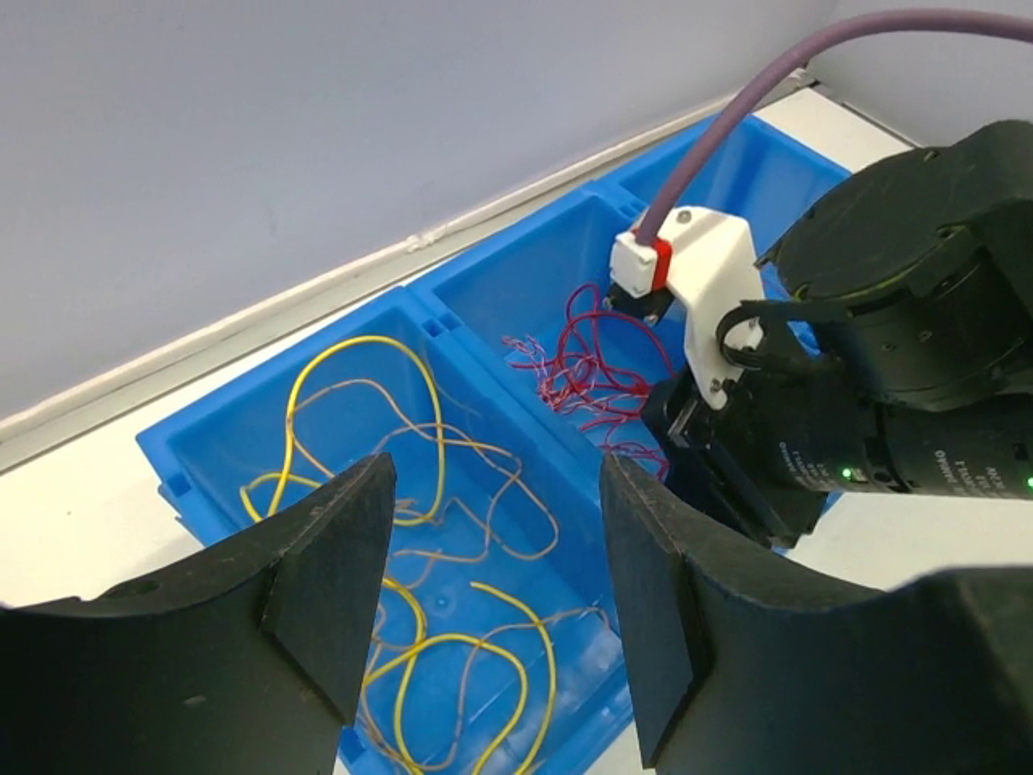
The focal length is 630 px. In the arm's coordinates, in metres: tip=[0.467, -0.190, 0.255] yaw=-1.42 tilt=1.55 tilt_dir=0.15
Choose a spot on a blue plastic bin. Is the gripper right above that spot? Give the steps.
Blue plastic bin: at (507, 286)
Where the gripper would land: (493, 693)
Error right in the picture ≈ 0.003 m
Error up in the picture ≈ 0.222 m
Picture right, in the arm's axes = (cos(yaw), sin(yaw)) = (cos(-1.42), sin(-1.42)) = (0.150, -0.989)
Picture up, in the arm's axes = (-sin(yaw), cos(yaw)) = (0.989, 0.150)
Move = error right * picture right + error up * picture up = 0.003 * (0.150, -0.989) + 0.222 * (0.989, 0.150) = (0.220, 0.030) m
New position = tip + move = (0.467, -0.190) + (0.220, 0.030) = (0.687, -0.160) m
Distance to move = sqrt(0.220^2 + 0.030^2) = 0.222 m
Lined up (within 0.02 m)? 0.222 >= 0.02, so no
